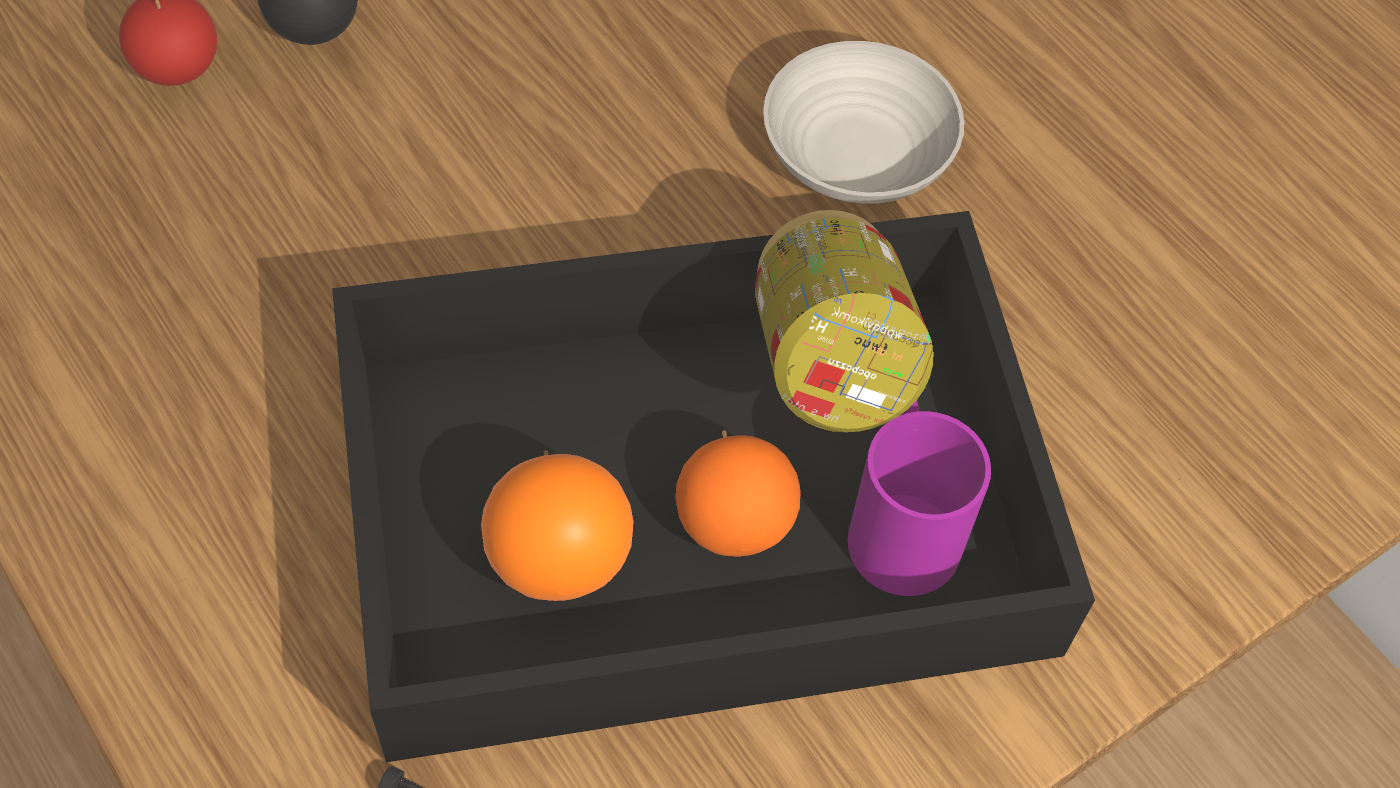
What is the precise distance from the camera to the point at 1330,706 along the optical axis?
1685 millimetres

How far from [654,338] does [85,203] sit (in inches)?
14.88

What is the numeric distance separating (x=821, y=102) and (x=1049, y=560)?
0.381m

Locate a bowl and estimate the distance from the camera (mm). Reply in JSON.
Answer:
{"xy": [863, 121], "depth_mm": 1191}

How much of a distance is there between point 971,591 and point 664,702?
19.4 cm

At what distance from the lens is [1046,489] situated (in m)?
0.967

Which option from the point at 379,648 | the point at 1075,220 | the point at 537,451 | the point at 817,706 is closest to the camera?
the point at 379,648

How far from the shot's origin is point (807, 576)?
101.3 cm

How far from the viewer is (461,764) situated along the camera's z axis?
95.0cm

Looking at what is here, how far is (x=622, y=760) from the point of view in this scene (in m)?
0.955

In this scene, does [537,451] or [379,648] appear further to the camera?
[537,451]

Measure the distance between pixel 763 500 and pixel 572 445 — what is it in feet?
0.467

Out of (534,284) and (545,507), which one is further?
(534,284)

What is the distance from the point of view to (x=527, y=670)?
2.951 ft

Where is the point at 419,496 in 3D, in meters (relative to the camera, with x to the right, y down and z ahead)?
(-0.163, 0.060, 1.030)

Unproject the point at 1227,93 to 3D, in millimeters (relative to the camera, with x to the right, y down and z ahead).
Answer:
(365, -208, 1223)

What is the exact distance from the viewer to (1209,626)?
101.1 centimetres

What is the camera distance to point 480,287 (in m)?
1.024
